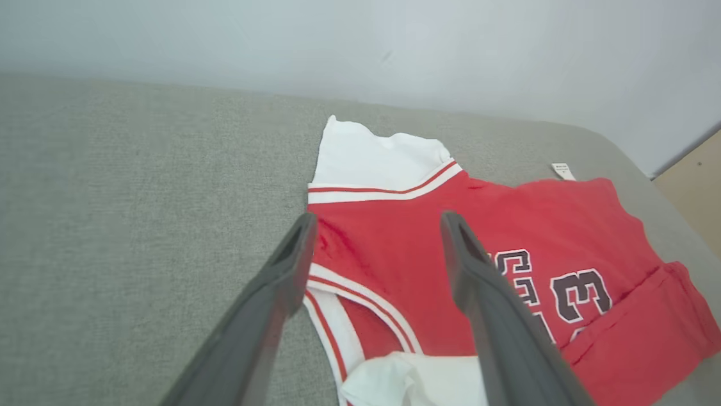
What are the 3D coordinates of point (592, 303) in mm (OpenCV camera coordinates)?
(217, 94, 270)

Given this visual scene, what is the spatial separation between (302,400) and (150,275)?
121 millimetres

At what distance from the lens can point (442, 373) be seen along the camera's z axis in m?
0.18

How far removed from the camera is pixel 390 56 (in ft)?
1.64

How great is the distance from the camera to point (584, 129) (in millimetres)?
575

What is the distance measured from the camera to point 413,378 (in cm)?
17.3

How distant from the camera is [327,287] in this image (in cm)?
20.6

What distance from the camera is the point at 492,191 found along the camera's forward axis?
31.5cm

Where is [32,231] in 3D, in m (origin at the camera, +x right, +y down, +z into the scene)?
(-0.206, 0.018, 0.192)

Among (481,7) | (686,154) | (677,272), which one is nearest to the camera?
(677,272)

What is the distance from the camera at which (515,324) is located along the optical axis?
0.208 ft

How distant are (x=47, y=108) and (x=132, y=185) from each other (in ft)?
0.41

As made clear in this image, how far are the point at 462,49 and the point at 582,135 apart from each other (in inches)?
10.70

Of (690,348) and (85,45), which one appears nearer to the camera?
(690,348)

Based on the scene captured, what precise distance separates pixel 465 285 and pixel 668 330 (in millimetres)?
355

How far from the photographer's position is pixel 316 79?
500 millimetres

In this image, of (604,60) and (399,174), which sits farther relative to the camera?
(604,60)

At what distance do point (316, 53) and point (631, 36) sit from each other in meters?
0.62

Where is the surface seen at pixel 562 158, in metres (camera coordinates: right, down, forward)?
(0.299, -0.067, 0.441)

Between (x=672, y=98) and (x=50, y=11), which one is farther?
(x=672, y=98)

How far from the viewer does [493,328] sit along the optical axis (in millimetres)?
65

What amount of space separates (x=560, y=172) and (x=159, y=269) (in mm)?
458

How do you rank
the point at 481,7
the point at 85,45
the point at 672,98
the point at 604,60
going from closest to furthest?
the point at 85,45 → the point at 481,7 → the point at 604,60 → the point at 672,98
